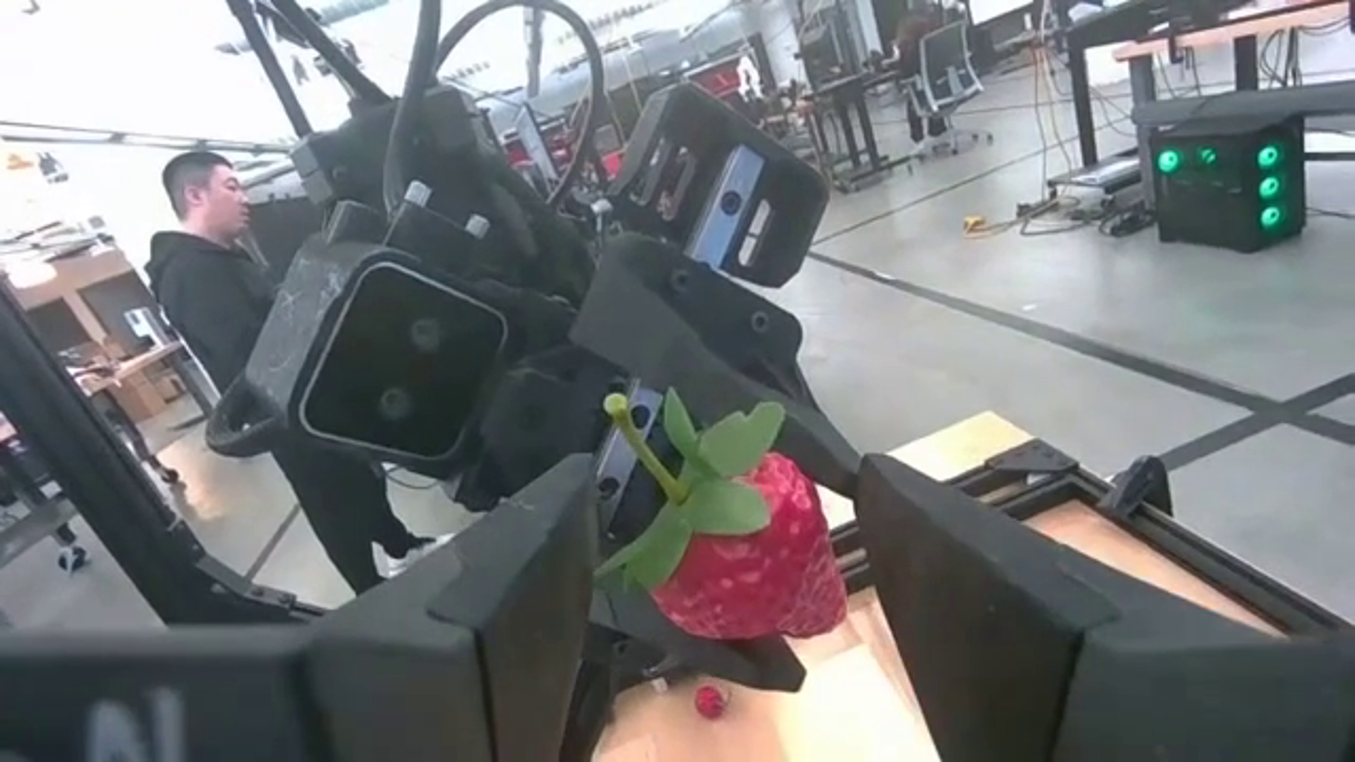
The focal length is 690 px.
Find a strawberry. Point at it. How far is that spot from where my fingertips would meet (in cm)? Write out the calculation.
Where the fingertips would meet: at (745, 494), depth ~ 10.9 cm
Strawberry: at (731, 559), depth ~ 10.4 cm
Ahead = object depth - fingertip depth = 10.4 - 10.9 = -0.5 cm
Right of the fingertips ~ -0.3 cm
Down from the fingertips ~ 0.9 cm
Distance = sqrt(ahead**2 + right**2 + down**2) = sqrt((-0.5)**2 + (-0.3)**2 + 0.9**2) = 1.1 cm
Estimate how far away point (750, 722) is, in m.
0.534
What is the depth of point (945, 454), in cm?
74.8
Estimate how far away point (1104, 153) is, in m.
3.785
